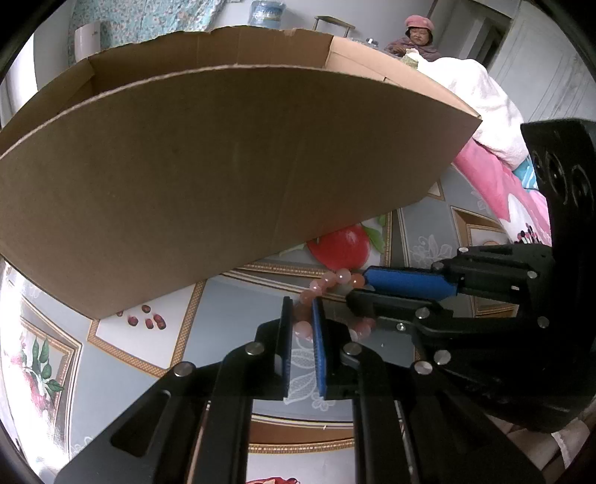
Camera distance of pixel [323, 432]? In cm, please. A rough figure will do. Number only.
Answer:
9
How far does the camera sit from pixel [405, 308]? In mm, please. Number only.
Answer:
104
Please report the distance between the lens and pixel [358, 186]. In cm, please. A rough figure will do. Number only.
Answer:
12
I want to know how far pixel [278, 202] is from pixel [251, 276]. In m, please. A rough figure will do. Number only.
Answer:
0.06
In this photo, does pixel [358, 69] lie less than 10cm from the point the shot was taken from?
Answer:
Nope
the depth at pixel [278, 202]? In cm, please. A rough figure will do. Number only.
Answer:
10
